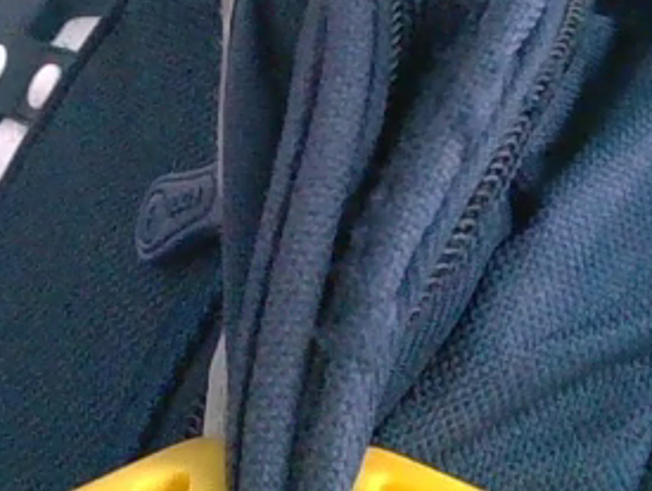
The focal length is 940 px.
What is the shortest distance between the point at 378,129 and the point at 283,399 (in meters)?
0.028

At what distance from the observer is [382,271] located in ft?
0.272

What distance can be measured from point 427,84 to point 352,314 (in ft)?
0.084

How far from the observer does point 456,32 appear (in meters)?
0.094

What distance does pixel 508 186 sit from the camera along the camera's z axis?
9.8 cm

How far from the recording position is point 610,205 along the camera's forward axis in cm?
10.6

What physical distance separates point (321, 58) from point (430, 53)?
1.2cm

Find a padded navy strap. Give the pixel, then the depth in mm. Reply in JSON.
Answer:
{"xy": [290, 198], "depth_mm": 85}

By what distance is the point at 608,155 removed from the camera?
10.7 cm

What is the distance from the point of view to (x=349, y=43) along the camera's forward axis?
8.9cm

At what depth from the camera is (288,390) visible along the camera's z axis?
7.8cm

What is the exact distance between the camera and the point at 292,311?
0.080 meters

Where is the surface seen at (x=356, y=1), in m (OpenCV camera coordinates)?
(0.003, -0.024, 0.091)

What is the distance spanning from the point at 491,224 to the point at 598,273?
0.014 meters

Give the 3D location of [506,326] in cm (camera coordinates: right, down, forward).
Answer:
(1.9, 0.8, 9.9)
